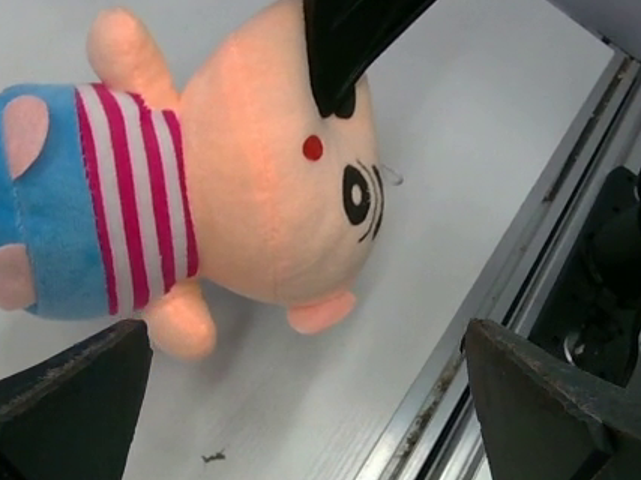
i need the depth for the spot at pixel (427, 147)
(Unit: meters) 0.453 meters
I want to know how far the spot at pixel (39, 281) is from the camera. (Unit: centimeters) 19.9 centimeters
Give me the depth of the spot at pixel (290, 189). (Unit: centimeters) 21.6 centimeters
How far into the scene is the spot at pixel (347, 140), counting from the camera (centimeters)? 24.2 centimeters
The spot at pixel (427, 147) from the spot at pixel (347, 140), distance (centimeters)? 22.4 centimeters
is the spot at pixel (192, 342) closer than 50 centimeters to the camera Yes
